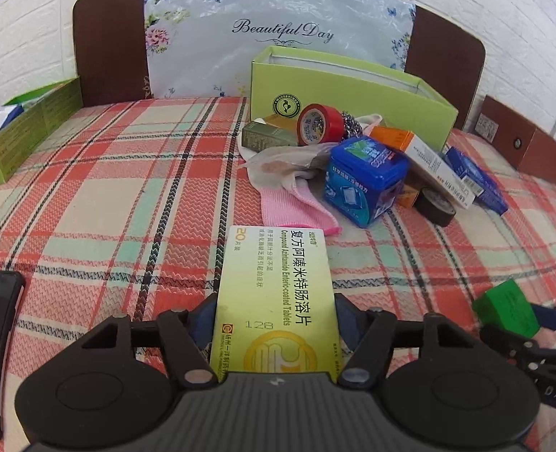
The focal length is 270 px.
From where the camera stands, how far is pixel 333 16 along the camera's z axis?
353 millimetres

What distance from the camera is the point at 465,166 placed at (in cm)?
26.2

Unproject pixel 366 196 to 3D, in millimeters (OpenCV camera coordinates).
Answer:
(70, -24, 204)

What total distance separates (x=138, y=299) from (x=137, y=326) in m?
0.082

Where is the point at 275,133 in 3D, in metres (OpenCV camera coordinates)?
(-0.003, -0.094, 0.262)

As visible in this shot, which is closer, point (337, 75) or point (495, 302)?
point (495, 302)

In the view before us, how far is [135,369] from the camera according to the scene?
5.5cm

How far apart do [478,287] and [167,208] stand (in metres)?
0.289

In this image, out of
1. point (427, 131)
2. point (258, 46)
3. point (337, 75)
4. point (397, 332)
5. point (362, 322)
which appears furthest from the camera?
point (258, 46)

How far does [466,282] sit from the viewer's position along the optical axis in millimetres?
191

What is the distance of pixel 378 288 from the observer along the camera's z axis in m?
0.180

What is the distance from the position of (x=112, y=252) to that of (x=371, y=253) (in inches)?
8.04

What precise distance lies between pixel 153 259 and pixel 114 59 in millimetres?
442

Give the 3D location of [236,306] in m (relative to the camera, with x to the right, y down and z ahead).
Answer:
(-0.022, 0.042, 0.134)

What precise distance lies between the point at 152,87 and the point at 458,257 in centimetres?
54.5

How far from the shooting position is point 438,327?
7.9 centimetres

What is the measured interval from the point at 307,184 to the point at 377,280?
0.109 meters

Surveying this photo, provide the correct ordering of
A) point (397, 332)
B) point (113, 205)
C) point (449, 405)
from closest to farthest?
point (449, 405), point (397, 332), point (113, 205)

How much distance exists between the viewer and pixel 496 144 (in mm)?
450

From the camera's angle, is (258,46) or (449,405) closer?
(449,405)

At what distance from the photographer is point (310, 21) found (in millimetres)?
359

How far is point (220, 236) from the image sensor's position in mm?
204

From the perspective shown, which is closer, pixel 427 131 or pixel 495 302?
pixel 495 302
